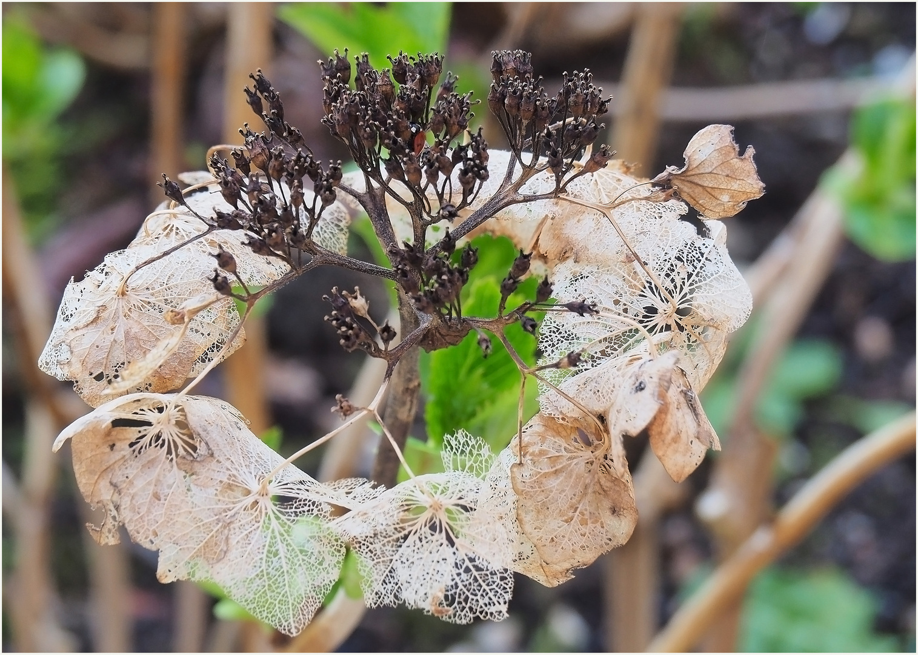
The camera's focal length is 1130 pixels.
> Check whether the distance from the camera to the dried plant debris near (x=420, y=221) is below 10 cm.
No
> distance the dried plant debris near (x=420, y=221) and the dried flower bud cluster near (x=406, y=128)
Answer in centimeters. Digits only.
1.6
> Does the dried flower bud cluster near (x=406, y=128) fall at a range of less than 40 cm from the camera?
Yes
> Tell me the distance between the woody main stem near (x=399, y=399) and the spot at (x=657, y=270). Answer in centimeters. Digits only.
5.3
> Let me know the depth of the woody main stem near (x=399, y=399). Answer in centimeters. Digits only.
20.9
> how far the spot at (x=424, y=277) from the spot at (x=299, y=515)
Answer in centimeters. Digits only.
4.6
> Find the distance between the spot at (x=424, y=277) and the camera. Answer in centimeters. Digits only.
19.2
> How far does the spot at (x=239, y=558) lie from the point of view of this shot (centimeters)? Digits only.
19.2
